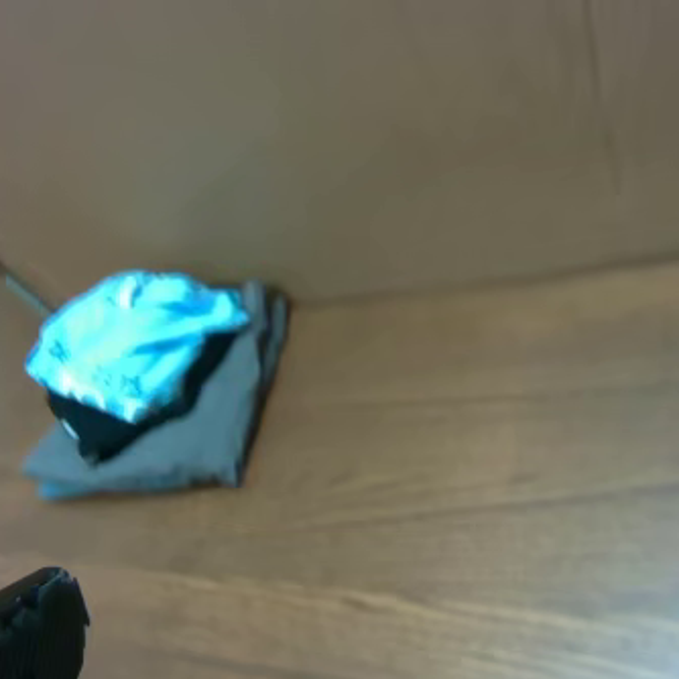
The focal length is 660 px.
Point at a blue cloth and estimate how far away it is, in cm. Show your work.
Pixel: (118, 344)
Edge pixels: (73, 397), (187, 279)
Apparent span = √((187 − 73)² + (397 − 279)²) = 164 px
Real span ≈ 18.2 cm
Depth = focal length × real span ÷ apparent span = 660 × 18.2 ÷ 164 = 73.2 cm
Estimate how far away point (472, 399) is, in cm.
67.0
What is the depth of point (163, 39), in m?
0.584
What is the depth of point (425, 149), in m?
0.630
